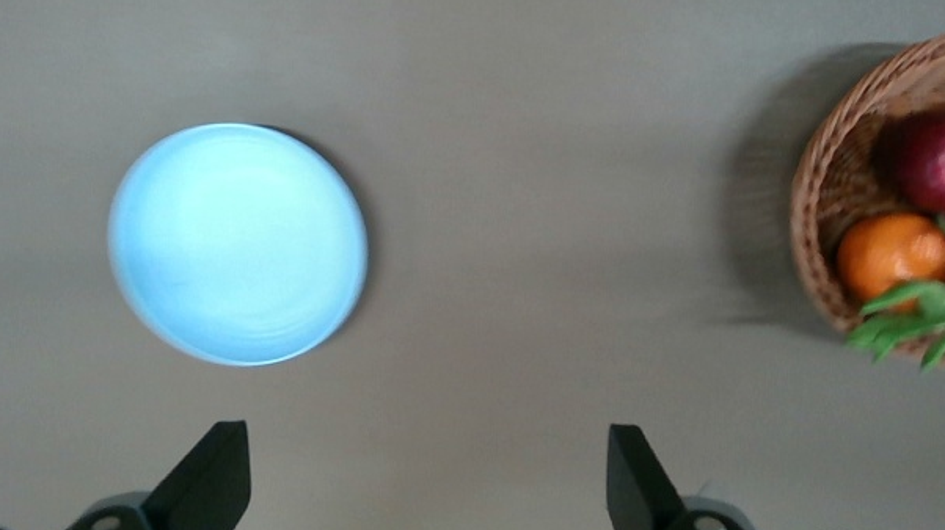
the blue plate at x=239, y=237 lateral position vs fingertips - 17.5 cm left
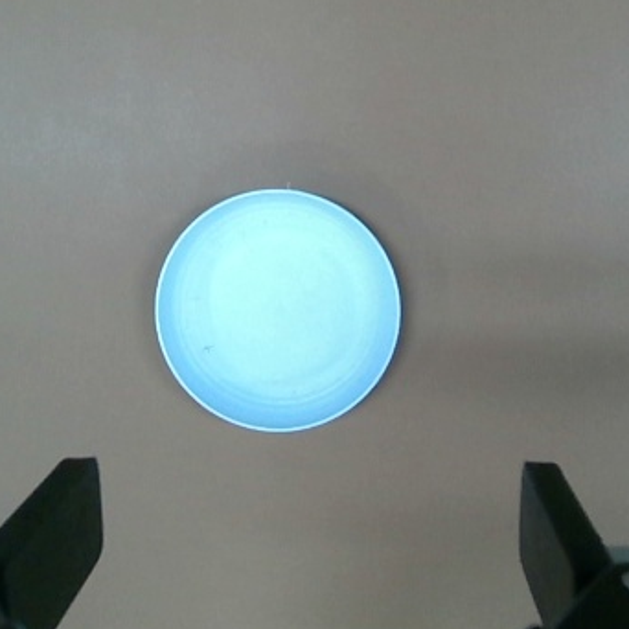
the blue plate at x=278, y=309 lateral position vs fingertips - 5.4 cm left
